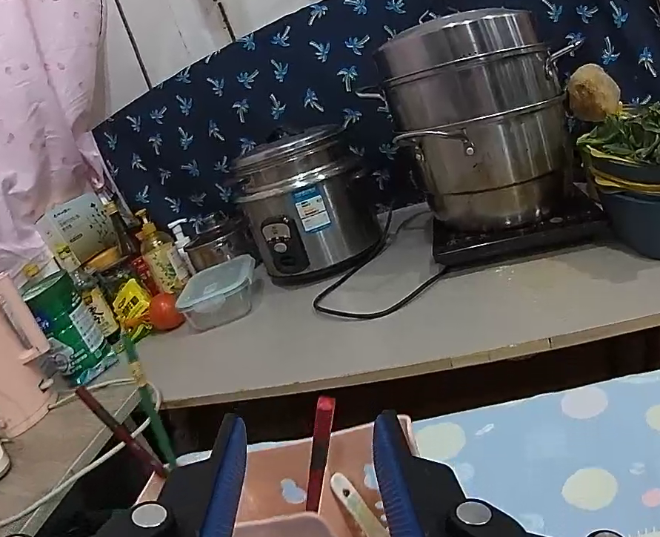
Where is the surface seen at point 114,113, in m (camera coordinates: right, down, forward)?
(-0.627, -0.471, 1.199)

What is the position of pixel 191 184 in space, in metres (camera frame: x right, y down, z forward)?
(-0.367, -0.230, 1.179)

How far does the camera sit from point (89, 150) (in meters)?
1.135

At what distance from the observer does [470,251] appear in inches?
26.16

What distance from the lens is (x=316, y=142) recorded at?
0.795 meters

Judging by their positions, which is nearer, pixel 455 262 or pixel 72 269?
pixel 455 262

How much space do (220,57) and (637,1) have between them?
0.947 metres

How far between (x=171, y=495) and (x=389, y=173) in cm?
103.3

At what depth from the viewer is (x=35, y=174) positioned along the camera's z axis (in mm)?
955

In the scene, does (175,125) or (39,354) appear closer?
(39,354)

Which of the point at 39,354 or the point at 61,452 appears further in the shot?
the point at 39,354

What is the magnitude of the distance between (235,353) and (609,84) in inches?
30.58

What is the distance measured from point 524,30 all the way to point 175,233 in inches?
35.50

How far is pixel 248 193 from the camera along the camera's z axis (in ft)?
2.722

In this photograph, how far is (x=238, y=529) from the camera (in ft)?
0.723

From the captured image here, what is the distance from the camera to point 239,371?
0.632 meters

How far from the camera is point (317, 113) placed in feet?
3.311

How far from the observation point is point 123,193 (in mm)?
1211

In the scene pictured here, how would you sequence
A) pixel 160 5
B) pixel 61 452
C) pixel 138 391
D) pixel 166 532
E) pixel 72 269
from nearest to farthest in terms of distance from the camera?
1. pixel 166 532
2. pixel 61 452
3. pixel 138 391
4. pixel 72 269
5. pixel 160 5

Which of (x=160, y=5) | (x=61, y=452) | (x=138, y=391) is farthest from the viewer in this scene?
(x=160, y=5)

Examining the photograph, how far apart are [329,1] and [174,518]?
1039 mm

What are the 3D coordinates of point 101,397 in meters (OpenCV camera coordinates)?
(-0.358, 0.195, 0.634)

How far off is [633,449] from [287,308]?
1.941 feet
